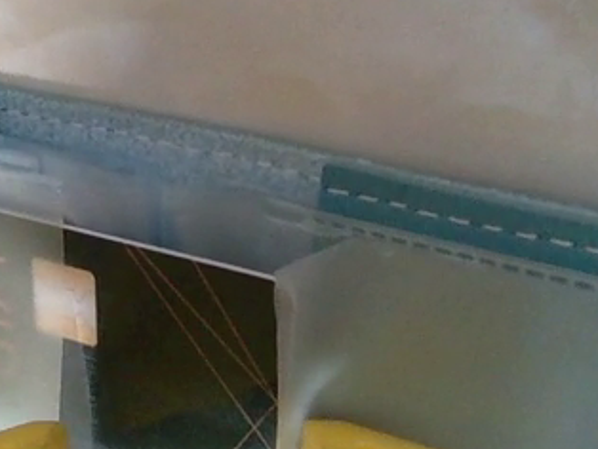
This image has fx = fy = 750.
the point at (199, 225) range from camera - 8.6cm
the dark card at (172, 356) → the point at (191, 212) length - 1.9cm
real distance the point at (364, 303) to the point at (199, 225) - 2.0cm
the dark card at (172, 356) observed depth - 9.2cm
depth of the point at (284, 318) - 8.7cm
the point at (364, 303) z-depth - 8.5cm
